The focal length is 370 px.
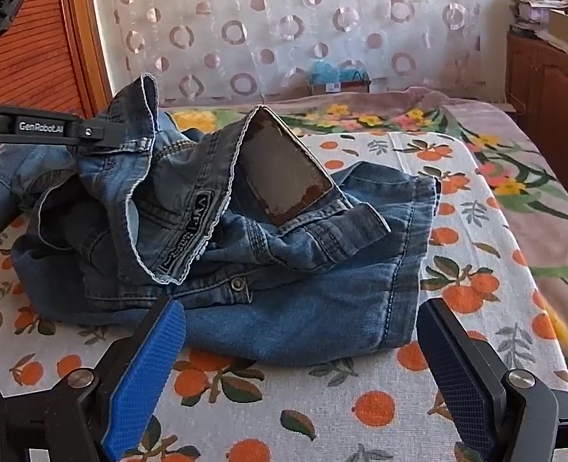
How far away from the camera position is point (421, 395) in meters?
0.185

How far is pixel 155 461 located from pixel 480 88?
2.207 m

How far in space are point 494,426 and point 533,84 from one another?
1.984 m

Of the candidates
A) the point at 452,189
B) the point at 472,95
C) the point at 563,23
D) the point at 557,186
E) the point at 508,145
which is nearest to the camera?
the point at 452,189

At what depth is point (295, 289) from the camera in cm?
24.1

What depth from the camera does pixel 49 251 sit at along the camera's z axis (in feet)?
0.887

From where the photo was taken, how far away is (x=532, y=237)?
61.0 centimetres

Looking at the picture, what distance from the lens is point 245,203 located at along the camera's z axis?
0.269 meters

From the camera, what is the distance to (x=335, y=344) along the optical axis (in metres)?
0.211

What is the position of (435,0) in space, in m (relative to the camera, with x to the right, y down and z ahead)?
(0.784, -1.195, 1.564)

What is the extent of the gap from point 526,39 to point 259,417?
80.52 inches

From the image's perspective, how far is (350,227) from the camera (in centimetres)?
24.7

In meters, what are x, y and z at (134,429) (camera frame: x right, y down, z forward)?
(-0.035, 0.046, 0.073)

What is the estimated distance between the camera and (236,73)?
1.966 meters

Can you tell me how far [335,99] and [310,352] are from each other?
1255 mm

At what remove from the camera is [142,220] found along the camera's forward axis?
9.87 inches

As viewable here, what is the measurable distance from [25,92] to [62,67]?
0.709 feet

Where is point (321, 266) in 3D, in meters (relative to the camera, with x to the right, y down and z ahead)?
(0.024, 0.023, 0.241)

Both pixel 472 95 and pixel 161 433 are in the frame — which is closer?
pixel 161 433

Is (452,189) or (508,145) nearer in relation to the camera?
(452,189)

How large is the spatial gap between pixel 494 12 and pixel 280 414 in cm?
218.7

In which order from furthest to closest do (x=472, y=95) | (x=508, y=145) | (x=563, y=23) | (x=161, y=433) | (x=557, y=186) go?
(x=472, y=95)
(x=563, y=23)
(x=508, y=145)
(x=557, y=186)
(x=161, y=433)

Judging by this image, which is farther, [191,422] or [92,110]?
[92,110]
